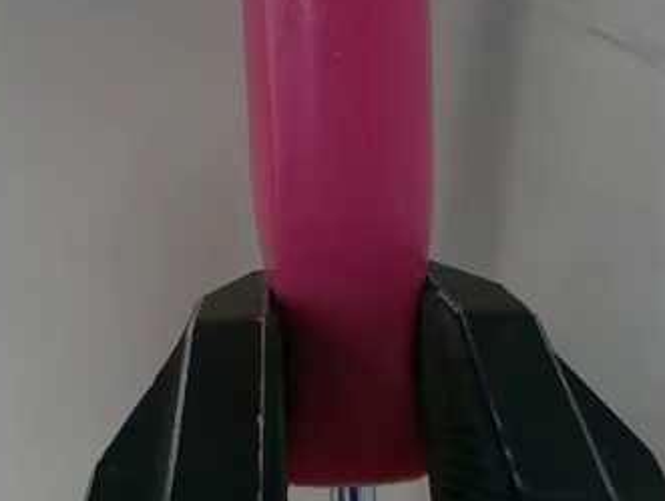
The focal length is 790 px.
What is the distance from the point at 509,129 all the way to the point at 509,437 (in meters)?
0.072

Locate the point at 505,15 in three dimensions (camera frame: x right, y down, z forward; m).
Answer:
(0.027, -0.037, 0.126)

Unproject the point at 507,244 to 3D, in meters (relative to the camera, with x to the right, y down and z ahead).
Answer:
(0.027, -0.001, 0.126)

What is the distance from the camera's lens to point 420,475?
8.7 cm

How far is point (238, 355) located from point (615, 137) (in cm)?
8.6

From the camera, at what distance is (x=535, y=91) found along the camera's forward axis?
12.8 centimetres

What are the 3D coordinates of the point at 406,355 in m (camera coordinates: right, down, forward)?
(0.008, 0.011, 0.086)

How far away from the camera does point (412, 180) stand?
0.085 m

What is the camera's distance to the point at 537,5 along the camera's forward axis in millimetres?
127

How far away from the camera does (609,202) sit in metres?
0.131

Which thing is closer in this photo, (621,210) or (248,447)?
(248,447)

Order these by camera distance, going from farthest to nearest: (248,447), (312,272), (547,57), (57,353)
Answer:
(547,57) → (57,353) → (312,272) → (248,447)

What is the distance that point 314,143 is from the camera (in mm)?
83

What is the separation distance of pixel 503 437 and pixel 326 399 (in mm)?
25

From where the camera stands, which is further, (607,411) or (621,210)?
(621,210)

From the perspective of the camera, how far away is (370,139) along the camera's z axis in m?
0.083

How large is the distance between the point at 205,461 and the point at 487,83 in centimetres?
8.3

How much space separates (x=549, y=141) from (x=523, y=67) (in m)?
0.013

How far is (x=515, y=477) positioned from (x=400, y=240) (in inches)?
1.19

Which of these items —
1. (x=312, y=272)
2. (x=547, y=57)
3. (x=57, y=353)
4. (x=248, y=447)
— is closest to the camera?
(x=248, y=447)

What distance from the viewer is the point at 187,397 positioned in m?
0.067

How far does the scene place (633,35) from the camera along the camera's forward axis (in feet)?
0.434
